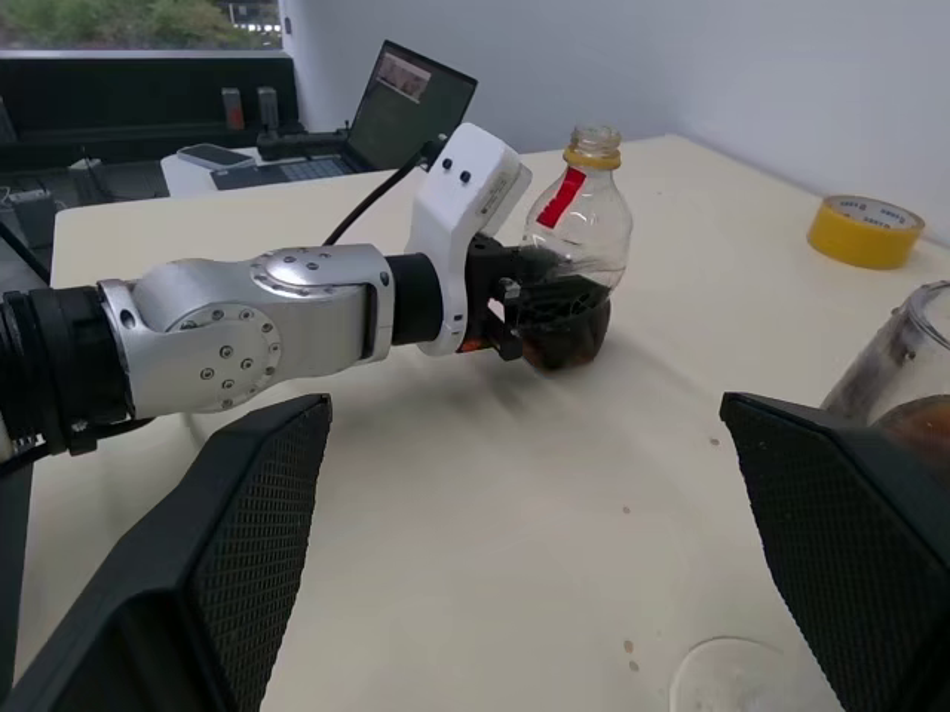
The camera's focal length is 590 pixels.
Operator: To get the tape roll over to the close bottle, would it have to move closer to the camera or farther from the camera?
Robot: Closer.
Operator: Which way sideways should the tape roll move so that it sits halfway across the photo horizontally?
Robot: Left.
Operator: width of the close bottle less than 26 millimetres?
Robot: No.
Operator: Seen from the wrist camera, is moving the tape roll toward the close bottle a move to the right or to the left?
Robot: Left.
